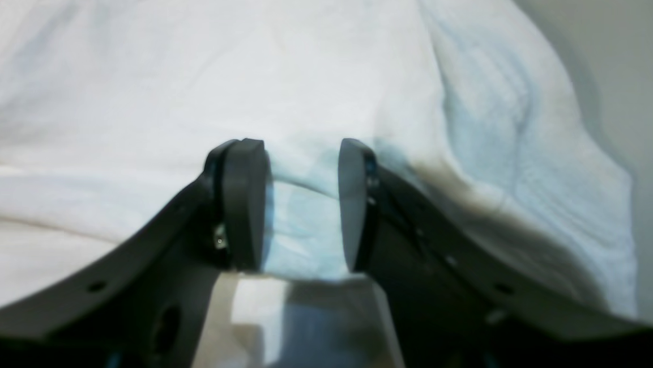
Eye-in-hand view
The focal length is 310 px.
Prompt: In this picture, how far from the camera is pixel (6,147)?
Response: I'd estimate 12.4 centimeters.

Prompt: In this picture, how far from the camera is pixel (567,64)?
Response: I'd estimate 14.1 centimeters.

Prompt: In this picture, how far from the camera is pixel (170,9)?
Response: I'd estimate 13.5 centimeters.

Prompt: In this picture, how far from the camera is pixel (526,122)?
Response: I'd estimate 12.0 centimeters.

